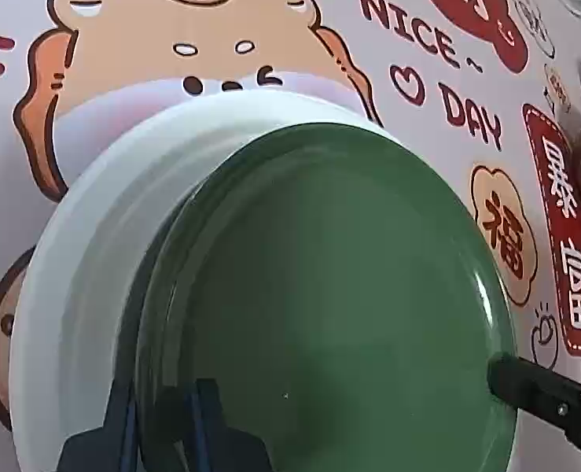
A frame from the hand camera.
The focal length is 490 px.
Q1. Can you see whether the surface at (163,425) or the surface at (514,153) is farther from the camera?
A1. surface at (514,153)

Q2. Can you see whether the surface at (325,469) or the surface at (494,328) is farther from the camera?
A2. surface at (494,328)

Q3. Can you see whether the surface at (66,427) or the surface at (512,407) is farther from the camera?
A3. surface at (512,407)

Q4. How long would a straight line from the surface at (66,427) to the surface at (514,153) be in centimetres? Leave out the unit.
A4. 34.6

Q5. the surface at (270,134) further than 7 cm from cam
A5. Yes

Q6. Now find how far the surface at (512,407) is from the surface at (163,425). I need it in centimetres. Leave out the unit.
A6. 16.0

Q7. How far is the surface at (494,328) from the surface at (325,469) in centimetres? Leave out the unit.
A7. 10.4

